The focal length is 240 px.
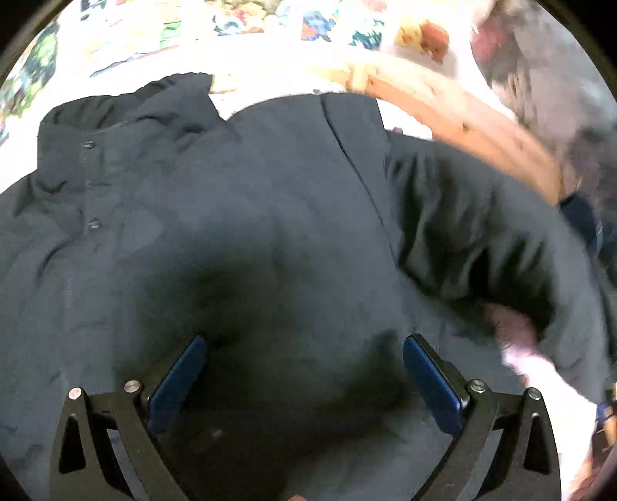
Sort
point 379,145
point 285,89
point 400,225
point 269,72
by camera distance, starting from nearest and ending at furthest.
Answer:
point 400,225, point 379,145, point 285,89, point 269,72

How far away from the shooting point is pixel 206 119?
17.6cm

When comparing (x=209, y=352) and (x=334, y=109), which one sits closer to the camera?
(x=209, y=352)

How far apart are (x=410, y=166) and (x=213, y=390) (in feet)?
0.61

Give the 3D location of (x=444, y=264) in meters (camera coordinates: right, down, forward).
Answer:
(0.086, -0.002, 0.128)

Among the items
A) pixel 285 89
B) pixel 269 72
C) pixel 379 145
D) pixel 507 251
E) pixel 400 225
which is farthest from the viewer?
pixel 269 72

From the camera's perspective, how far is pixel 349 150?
0.521 feet

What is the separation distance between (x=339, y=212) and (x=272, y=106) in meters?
0.12

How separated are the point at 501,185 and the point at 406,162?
76 mm

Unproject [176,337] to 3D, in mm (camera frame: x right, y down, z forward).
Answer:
(-59, 32, 96)

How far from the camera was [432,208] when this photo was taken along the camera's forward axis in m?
0.14

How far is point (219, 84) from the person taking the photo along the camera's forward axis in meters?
0.37

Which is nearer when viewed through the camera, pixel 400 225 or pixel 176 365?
pixel 176 365

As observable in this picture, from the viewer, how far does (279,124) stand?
0.16 metres

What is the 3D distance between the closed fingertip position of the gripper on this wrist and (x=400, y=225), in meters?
0.09

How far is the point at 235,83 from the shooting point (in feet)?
1.23

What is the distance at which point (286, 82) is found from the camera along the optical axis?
1.006 feet

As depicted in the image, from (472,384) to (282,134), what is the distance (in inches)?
7.48

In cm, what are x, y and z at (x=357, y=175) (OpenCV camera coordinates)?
(3.6, -6.3, 15.0)

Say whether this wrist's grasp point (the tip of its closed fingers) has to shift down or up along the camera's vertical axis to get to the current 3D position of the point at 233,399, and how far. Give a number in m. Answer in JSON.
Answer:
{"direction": "down", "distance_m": 0.021}

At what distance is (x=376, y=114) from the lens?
0.18 m

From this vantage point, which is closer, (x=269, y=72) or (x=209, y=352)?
(x=209, y=352)

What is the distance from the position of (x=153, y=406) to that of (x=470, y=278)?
165 mm

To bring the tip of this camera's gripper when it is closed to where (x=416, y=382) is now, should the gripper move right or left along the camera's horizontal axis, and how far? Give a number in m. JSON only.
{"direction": "right", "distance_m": 0.050}

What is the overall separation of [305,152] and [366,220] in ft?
0.22

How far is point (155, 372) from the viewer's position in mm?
69

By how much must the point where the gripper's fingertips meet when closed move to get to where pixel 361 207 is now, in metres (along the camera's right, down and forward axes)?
(0.035, -0.072, 0.008)
